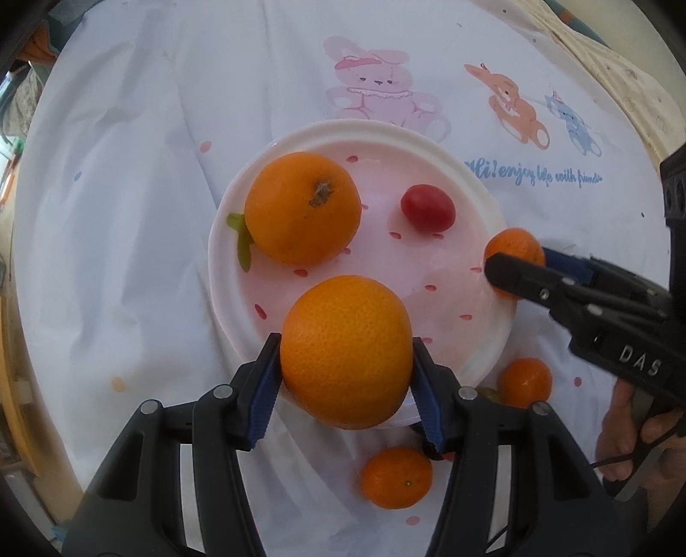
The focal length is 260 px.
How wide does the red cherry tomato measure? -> 3.9cm
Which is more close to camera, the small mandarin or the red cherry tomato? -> the small mandarin
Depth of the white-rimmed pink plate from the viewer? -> 17.5cm
